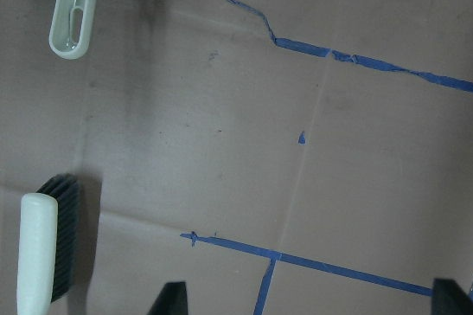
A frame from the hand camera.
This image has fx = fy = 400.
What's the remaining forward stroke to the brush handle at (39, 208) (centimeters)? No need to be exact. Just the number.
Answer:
26
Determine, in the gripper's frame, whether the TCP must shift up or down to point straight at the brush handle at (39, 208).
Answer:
down
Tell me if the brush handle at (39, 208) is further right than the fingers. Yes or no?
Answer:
no
